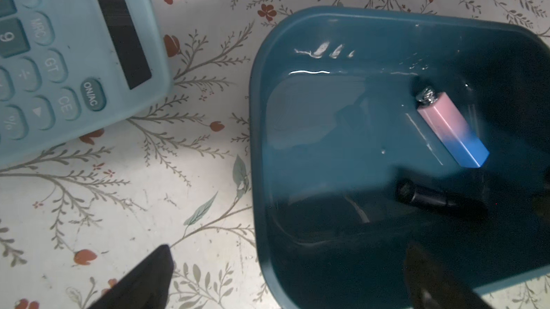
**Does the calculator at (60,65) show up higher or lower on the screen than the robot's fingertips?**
The calculator at (60,65) is higher in the image.

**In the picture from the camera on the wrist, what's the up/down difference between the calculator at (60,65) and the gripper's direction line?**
On the wrist cam picture, the calculator at (60,65) is away from where the fingers aim, vertically, by 2.2 inches up.

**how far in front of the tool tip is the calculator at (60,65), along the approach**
Along where the gripper points, the separation between its tips and the calculator at (60,65) is 2.7 inches.

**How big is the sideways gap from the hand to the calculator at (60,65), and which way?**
The lateral shift required before the jaws line up with the calculator at (60,65) is 5.0 inches to the left.

